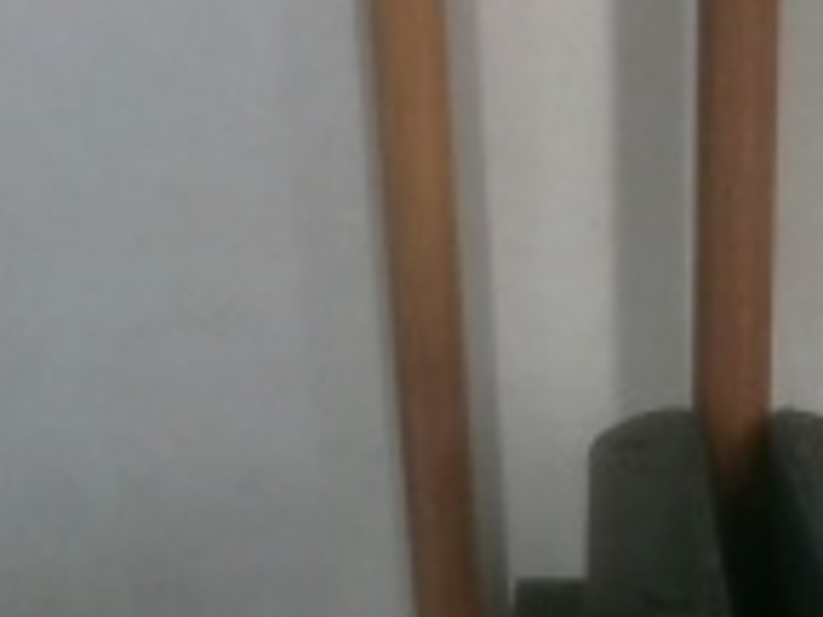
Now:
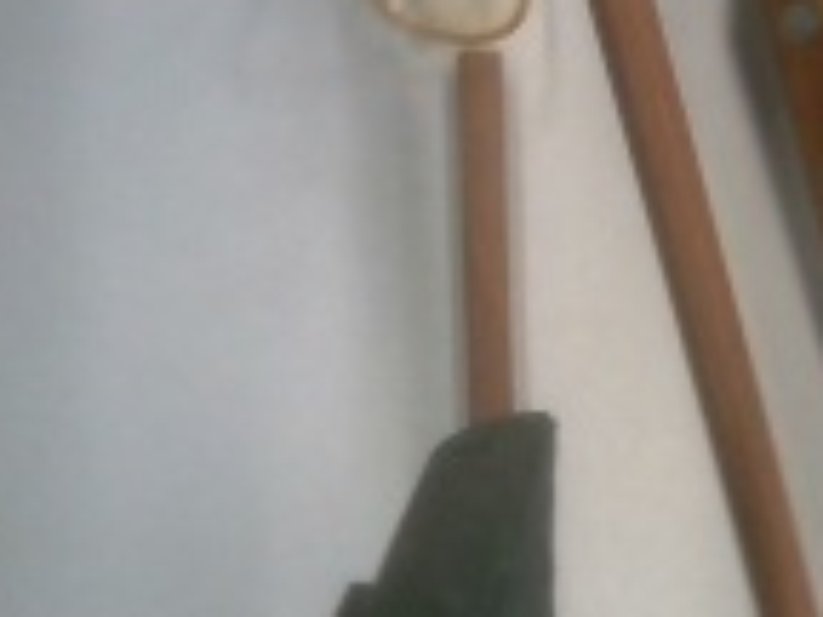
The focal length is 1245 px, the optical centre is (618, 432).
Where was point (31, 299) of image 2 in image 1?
out of view
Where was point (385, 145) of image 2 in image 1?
out of view
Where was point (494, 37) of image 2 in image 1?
out of view
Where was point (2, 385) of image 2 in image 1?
out of view
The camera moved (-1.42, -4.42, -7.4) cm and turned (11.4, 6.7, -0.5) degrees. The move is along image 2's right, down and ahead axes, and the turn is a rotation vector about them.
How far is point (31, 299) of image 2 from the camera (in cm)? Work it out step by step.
Same point in image 1: out of view, so can't triangulate
Depth by eye ≈ 18.6 cm
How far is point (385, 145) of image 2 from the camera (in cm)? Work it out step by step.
Same point in image 1: out of view, so can't triangulate
Depth by eye ≈ 20.0 cm
